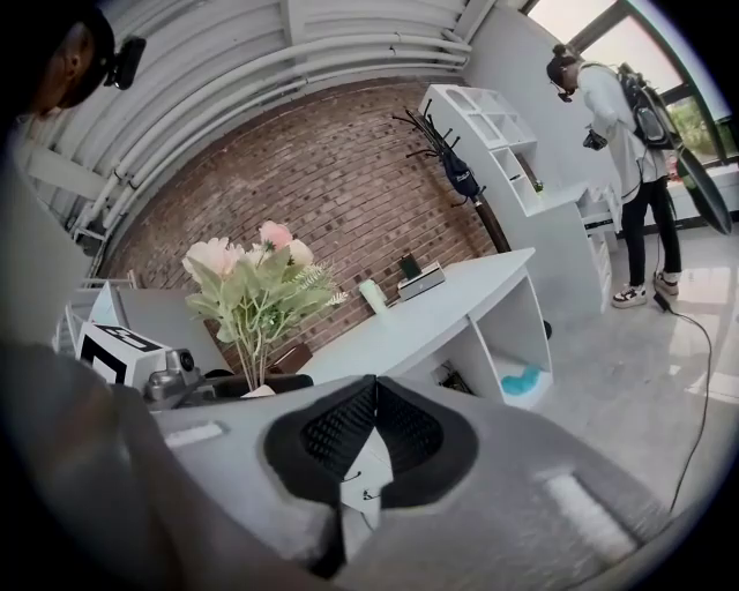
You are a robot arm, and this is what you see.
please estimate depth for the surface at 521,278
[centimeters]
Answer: 52.6
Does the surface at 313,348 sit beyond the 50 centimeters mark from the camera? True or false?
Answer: True.
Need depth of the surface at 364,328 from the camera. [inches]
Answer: 34.6
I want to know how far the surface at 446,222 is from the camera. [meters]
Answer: 1.105
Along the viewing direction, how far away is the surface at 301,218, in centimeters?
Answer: 96.1
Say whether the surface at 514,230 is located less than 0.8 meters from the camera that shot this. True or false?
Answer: False.
